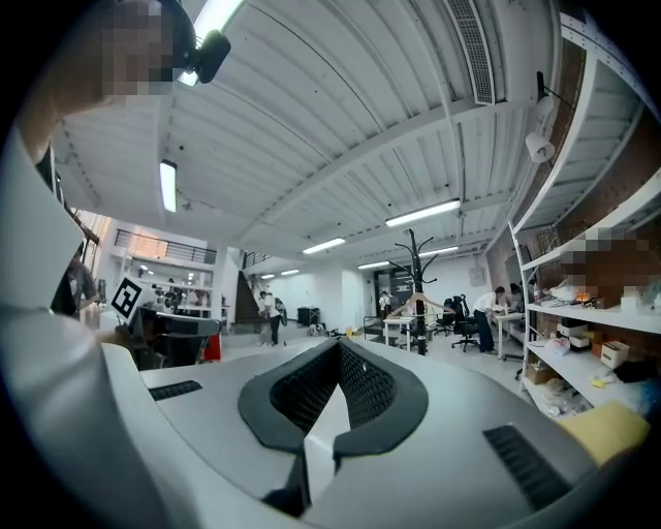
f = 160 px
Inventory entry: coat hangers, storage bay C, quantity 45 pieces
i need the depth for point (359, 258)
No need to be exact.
5.7 metres
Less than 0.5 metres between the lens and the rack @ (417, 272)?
no
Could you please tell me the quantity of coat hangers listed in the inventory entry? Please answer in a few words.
45 pieces
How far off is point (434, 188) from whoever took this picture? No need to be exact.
2.1 metres
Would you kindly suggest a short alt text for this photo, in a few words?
Fisheye view of a busy white workshop
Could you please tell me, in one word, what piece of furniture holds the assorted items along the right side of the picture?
Shelves
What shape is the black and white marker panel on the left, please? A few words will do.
A square, tilted on its corner
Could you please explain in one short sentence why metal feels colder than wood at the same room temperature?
Metal conducts heat away from your skin faster than wood does.
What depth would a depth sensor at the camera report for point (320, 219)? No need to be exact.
3.2 metres
